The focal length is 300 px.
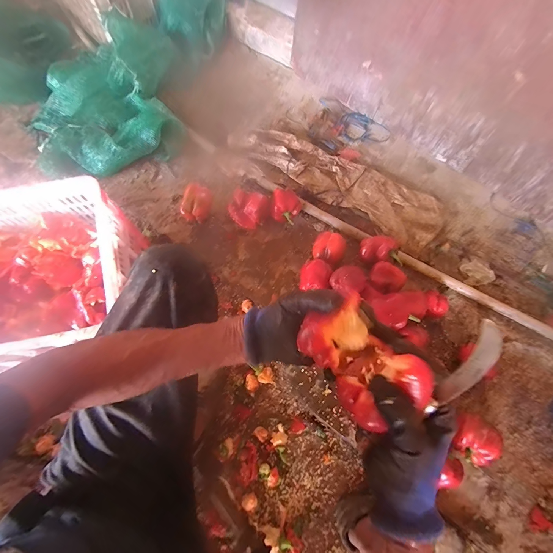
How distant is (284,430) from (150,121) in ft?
3.424

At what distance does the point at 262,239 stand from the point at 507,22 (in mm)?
845

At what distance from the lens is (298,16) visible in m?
1.141

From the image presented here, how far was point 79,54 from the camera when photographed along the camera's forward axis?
1.308 m

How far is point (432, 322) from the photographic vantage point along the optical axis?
2.574ft

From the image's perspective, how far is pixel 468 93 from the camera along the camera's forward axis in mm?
908

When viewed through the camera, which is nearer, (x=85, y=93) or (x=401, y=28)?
(x=401, y=28)

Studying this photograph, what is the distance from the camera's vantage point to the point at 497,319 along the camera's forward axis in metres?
0.888

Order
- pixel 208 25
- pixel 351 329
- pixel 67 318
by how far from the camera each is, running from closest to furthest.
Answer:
1. pixel 351 329
2. pixel 67 318
3. pixel 208 25

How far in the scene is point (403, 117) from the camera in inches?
42.63

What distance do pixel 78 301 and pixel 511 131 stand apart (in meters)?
1.283

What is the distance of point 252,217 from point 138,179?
17.88 inches

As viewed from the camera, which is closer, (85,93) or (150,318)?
(150,318)

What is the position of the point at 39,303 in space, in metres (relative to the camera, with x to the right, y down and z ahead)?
(-0.532, 0.060, 0.664)

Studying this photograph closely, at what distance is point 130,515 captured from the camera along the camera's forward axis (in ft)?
1.209

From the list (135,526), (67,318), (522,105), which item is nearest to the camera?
(135,526)

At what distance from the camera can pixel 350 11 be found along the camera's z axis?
1004 mm

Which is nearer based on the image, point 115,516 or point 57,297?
point 115,516

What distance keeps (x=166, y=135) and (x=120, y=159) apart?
0.177 meters

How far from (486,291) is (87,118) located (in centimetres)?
148.8

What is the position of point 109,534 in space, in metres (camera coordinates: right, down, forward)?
(-0.197, 0.304, 0.349)

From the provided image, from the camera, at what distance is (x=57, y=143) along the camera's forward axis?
3.301 ft

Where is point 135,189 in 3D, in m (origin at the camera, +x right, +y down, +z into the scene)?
(-0.488, -0.300, 1.023)
